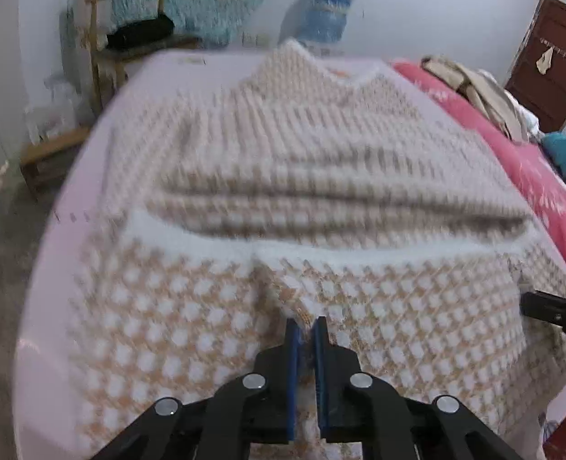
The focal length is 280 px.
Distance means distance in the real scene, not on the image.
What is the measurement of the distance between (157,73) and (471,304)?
52.6cm

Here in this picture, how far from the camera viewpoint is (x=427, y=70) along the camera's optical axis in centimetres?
58.3

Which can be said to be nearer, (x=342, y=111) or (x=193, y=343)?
(x=193, y=343)

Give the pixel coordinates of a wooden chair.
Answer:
[94,44]

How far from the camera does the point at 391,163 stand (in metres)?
0.219

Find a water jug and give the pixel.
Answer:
[324,14]

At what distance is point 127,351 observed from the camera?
12.1 centimetres

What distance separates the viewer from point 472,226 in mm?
227

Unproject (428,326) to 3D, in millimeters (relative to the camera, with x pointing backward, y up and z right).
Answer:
(-158, -62, 96)

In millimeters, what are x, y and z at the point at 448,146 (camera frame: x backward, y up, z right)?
(-286, 107, 196)

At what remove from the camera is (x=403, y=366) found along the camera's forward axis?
0.136 meters

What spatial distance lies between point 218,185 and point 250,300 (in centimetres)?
7.7

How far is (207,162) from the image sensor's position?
0.603 feet

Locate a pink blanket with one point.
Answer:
(541, 181)

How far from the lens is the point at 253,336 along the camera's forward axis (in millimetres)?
134

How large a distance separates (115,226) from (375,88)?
1.203ft

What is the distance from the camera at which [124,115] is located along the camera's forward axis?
0.224 m

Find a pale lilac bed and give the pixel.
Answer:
[46,281]

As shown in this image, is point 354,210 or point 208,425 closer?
point 208,425

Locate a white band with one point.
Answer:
[215,247]

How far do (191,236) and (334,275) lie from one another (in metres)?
0.091

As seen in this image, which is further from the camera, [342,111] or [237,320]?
[342,111]

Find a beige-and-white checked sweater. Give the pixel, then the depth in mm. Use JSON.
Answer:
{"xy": [324, 208], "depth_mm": 187}
